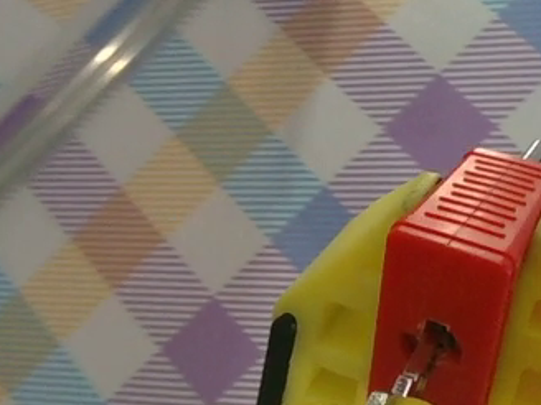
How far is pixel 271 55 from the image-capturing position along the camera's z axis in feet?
2.49

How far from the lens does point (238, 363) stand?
2.376ft

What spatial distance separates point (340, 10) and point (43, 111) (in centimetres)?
36.8

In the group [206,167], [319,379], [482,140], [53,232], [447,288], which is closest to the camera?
[447,288]

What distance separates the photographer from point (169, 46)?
0.80m

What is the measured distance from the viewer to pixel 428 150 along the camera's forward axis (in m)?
0.69

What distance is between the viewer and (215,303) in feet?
2.43

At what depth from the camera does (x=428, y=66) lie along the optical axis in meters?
0.70

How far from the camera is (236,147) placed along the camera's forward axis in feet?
2.49

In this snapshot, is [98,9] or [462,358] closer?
[462,358]

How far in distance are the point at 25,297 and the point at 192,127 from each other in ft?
0.94

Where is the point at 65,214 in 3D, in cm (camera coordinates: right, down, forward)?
(-24.3, 1.4, 81.4)

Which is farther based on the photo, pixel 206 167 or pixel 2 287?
pixel 2 287

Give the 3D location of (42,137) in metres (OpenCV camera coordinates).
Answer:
(-0.268, -0.078, 0.808)

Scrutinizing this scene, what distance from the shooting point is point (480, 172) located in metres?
0.13

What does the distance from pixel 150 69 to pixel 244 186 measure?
0.626ft

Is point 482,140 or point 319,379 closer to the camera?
point 319,379

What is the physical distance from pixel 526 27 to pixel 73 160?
1.811ft

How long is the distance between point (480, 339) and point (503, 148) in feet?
1.97

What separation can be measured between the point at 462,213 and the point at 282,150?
62.9 cm

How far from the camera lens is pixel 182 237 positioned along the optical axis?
0.76 meters

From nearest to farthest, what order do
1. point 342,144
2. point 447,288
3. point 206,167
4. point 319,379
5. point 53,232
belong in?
point 447,288
point 319,379
point 342,144
point 206,167
point 53,232

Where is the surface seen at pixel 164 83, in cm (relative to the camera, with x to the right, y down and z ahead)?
(-12.5, -14.4, 79.6)
